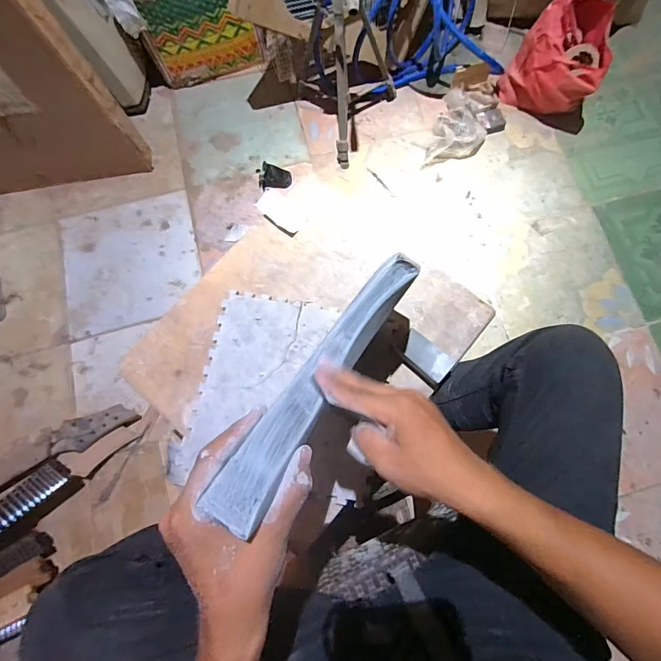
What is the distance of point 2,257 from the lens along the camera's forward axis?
1195 millimetres

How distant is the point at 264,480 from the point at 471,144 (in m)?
1.209

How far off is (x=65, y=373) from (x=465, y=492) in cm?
118.9

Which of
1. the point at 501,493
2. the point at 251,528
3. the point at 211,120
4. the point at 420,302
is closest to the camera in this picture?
the point at 251,528

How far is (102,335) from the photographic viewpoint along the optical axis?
3.736 ft

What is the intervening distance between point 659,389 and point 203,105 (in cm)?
159.4

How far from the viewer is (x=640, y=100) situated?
1.147m

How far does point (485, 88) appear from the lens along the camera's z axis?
115.7 cm

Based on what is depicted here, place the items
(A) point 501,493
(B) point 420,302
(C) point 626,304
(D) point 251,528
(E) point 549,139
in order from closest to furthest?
(D) point 251,528 → (A) point 501,493 → (B) point 420,302 → (C) point 626,304 → (E) point 549,139

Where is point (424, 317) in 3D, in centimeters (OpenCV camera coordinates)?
(16.7, -2.3, 65.5)

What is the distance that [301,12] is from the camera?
103.9 centimetres

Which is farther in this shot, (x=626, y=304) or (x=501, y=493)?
(x=626, y=304)

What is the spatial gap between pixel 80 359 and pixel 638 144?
1764mm

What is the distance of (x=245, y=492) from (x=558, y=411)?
364 millimetres

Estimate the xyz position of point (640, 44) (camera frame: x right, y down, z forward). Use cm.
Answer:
(103.3, -95.1, 117.7)

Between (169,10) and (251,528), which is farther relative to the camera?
(169,10)

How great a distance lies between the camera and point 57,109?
3.377 ft

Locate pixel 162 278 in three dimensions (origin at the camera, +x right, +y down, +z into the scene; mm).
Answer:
(-478, -150, 1148)

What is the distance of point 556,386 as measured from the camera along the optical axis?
0.432 metres

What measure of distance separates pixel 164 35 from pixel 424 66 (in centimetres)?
79.2

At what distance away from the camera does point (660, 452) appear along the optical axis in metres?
0.934

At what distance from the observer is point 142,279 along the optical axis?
114.7cm

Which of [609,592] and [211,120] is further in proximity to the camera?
[211,120]
